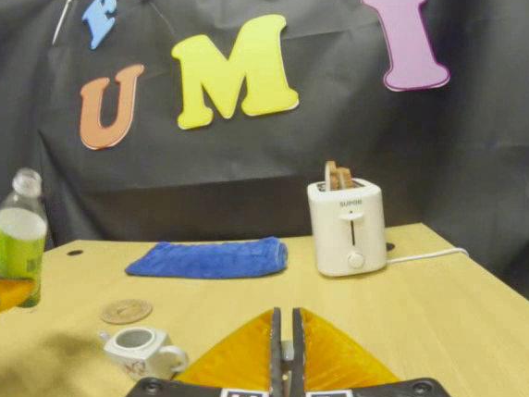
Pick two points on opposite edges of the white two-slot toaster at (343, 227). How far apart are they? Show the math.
Actual size ≈ 12.3 cm
Endpoints: (311, 231), (384, 223)
Apparent size = √((384 - 311)² + (231 - 223)²) = 73 px
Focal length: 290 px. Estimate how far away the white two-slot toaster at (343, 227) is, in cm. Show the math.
Depth = focal length · actual size / apparent size = 290 · 12.3 / 73 = 48.9 cm
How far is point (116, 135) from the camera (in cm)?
83.8
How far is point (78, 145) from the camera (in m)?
0.875
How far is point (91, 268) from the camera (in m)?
0.572
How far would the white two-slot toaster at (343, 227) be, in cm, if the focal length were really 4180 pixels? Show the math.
Depth = focal length · actual size / apparent size = 4180 · 12.3 / 73 = 704.3 cm
